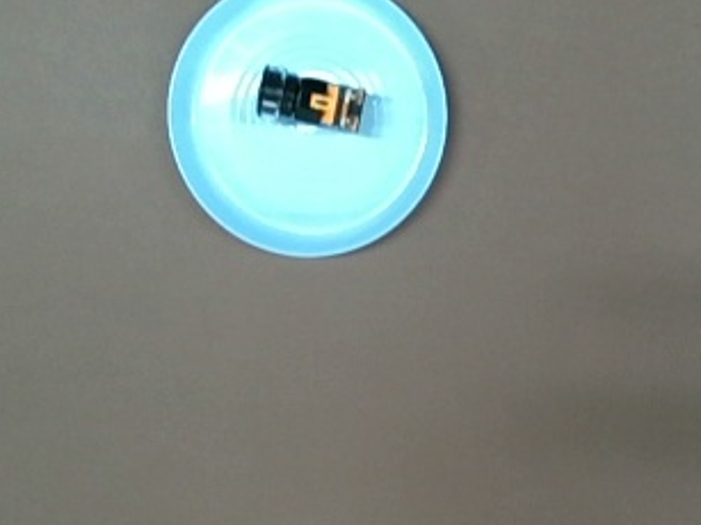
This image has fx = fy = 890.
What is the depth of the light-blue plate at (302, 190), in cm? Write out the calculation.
Physical size ≈ 18.3 cm
Edge pixels: (170, 115), (446, 115)
Apparent size = 446 - 170 = 276 px
Distance = focal length * physical size / apparent size = 890 * 18.3 / 276 = 59.0 cm
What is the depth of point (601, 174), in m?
0.599
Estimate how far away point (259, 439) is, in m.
0.633
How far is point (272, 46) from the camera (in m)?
0.586
